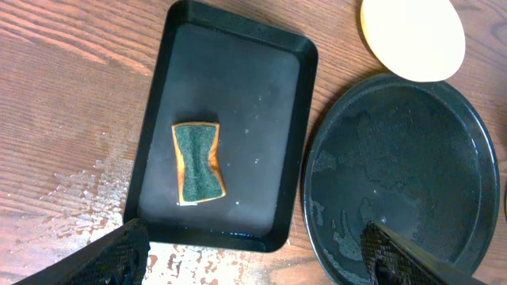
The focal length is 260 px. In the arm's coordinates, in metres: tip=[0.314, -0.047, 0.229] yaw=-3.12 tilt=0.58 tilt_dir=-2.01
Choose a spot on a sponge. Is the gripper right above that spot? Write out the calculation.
Sponge: pixel (201, 188)
Where the gripper would land: (202, 182)
Gap right in the picture ≈ -0.001 m
Gap up in the picture ≈ -0.008 m
Picture right, in the arm's axes = (cos(yaw), sin(yaw)) = (cos(-3.12), sin(-3.12)) = (-1.000, -0.022)
Picture up, in the arm's axes = (-sin(yaw), cos(yaw)) = (0.022, -1.000)
Move = gap right × picture right + gap up × picture up = -0.001 × (-1.000, -0.022) + (-0.008) × (0.022, -1.000) = (0.001, 0.008) m
Target = tip + move = (0.314, -0.047) + (0.001, 0.008) = (0.315, -0.039) m
Length of the move = √(0.001² + 0.008²) = 0.008 m
Lined up (within 0.02 m)? 0.008 < 0.02, so yes
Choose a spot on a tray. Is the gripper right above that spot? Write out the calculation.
Tray: pixel (236, 67)
Where the gripper would land: (202, 182)
Gap right in the picture ≈ 0.041 m
Gap up in the picture ≈ 0.147 m
Picture right, in the arm's axes = (cos(yaw), sin(yaw)) = (cos(-3.12), sin(-3.12)) = (-1.000, -0.022)
Picture up, in the arm's axes = (-sin(yaw), cos(yaw)) = (0.022, -1.000)
Move = gap right × picture right + gap up × picture up = 0.041 × (-1.000, -0.022) + 0.147 × (0.022, -1.000) = (-0.038, -0.148) m
Target = tip + move = (0.314, -0.047) + (-0.038, -0.148) = (0.276, -0.195) m
Length of the move = √((-0.038)² + (-0.148)²) = 0.153 m
Lined up (within 0.02 m)? 0.153 ≥ 0.02, so no
